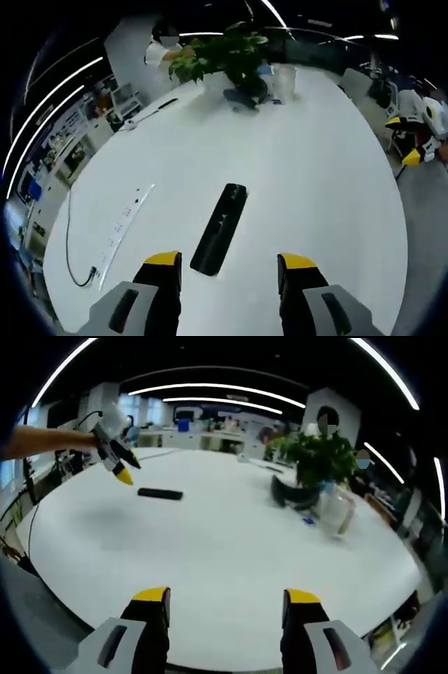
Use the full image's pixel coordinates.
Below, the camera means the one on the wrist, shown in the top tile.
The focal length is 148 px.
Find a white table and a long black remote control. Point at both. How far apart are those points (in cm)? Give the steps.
White table: pixel (302, 174), depth ≈ 26.2 cm
Long black remote control: pixel (219, 228), depth ≈ 21.2 cm
Difference across the image ≈ 17.4 cm
Depth difference = 26.2 − 21.2 = 5.0 cm
Total distance = √(difference across the image² + depth difference²) = √(17.4² + 5.0²) = 18.1 cm
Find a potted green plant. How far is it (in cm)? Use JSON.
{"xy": [228, 52], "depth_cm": 36.8}
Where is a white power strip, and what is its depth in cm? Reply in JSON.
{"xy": [125, 224], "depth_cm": 24.8}
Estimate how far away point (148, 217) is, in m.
0.252
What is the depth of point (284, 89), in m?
0.469
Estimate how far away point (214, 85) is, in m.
0.477
